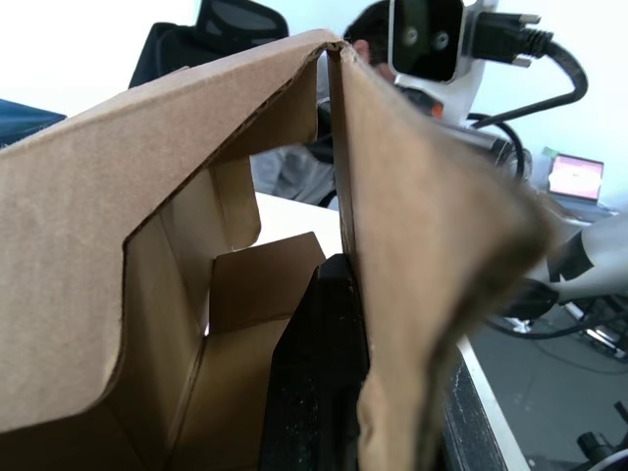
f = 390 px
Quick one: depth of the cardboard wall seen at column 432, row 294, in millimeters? About 50 millimeters.
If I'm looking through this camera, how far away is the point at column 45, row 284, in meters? About 0.061 meters.
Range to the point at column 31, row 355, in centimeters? About 6.1 centimeters.
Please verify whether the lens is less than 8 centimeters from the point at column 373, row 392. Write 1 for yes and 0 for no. 1
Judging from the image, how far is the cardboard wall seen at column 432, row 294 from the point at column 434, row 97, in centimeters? About 18.4 centimeters.
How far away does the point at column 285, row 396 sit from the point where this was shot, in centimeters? About 6.1 centimeters.
